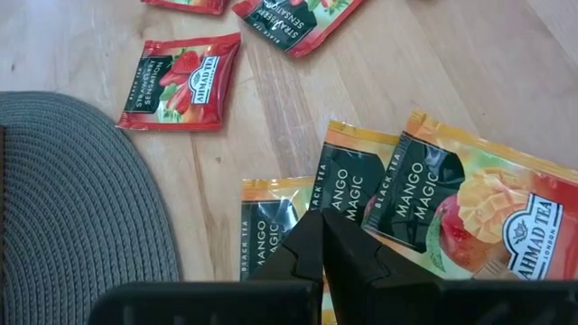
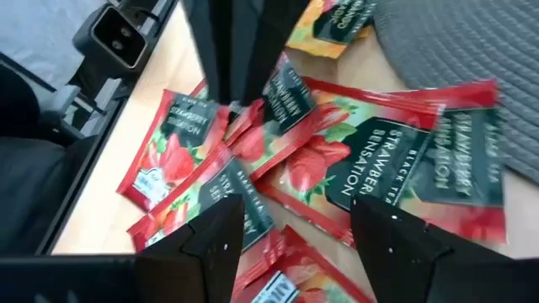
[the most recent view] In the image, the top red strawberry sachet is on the right.
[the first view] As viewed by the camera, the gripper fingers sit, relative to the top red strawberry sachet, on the right.
